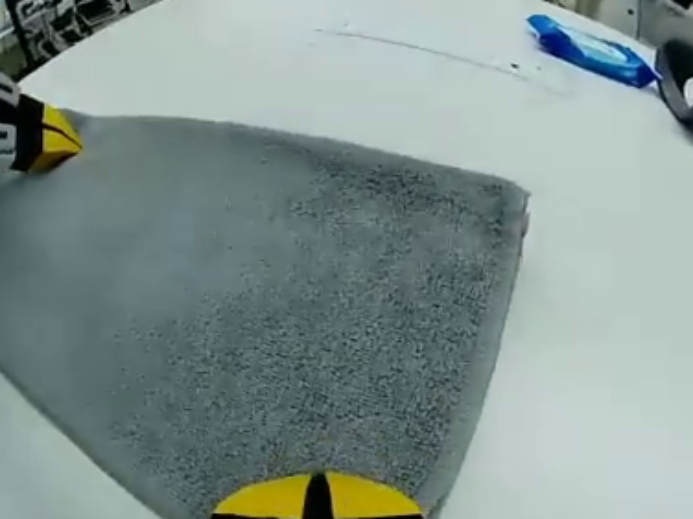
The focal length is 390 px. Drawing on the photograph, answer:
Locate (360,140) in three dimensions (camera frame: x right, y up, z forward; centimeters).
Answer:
(1.0, 7.4, 23.6)

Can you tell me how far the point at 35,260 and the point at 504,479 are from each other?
24.8 cm

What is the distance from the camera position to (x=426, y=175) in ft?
0.560

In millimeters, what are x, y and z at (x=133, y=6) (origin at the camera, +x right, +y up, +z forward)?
(-1923, 2531, 2745)

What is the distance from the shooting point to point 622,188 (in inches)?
8.86

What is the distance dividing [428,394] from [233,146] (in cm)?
15.8

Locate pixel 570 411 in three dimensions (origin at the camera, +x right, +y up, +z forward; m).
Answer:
(0.094, -0.058, 0.132)

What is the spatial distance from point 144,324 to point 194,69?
0.294 metres

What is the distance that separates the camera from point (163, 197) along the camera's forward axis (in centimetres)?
18.2

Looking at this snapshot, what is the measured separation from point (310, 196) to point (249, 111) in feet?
0.437

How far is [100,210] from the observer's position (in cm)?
18.1

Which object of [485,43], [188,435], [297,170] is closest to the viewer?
[188,435]

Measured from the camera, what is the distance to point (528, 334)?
154 millimetres

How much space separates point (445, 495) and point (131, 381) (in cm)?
12.1

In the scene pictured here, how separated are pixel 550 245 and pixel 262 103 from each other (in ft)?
0.711

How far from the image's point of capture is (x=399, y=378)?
0.397 ft

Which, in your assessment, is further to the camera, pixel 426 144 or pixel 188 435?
pixel 426 144

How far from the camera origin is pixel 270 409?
0.117 metres

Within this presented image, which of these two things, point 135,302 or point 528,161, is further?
point 528,161

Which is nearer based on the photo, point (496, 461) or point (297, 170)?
point (496, 461)

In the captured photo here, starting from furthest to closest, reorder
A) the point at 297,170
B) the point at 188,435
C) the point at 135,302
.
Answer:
the point at 297,170 > the point at 135,302 > the point at 188,435

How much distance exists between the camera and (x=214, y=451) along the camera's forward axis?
0.109 m

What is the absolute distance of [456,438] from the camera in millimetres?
111
